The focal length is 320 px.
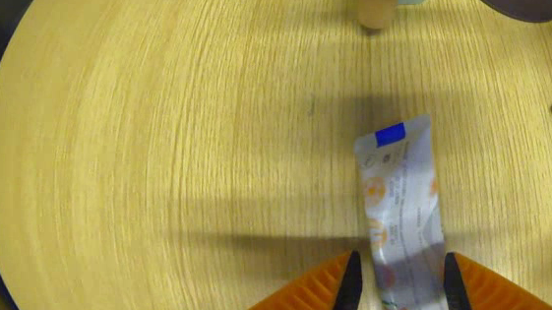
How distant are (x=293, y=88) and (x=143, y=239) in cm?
15.0

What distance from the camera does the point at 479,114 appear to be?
15.0 centimetres

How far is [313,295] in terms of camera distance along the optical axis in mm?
115

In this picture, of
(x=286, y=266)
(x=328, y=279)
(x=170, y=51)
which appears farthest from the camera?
(x=170, y=51)

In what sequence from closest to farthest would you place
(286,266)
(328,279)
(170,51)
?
(328,279) → (286,266) → (170,51)

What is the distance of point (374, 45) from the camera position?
0.179 m

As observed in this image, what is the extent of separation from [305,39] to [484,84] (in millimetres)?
119

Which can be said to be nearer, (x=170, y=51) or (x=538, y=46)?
(x=538, y=46)

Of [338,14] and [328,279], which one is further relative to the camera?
[338,14]

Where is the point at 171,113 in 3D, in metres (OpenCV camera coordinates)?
(-0.072, -0.028, 0.204)

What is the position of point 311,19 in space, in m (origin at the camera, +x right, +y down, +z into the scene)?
(0.018, -0.102, 0.194)

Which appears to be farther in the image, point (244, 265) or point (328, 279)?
point (244, 265)

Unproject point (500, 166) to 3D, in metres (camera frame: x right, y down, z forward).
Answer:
(0.122, 0.010, 0.141)

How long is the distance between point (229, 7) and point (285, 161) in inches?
5.49

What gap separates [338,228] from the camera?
0.162 metres

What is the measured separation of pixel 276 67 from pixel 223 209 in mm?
101

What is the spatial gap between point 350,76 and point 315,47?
0.108 ft

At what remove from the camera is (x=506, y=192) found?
0.452ft

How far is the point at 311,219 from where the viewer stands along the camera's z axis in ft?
0.548

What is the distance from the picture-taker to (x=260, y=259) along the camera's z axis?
171 mm

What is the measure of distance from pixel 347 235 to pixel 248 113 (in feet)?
0.317

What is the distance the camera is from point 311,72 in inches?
7.23

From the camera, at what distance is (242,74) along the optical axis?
0.641 feet
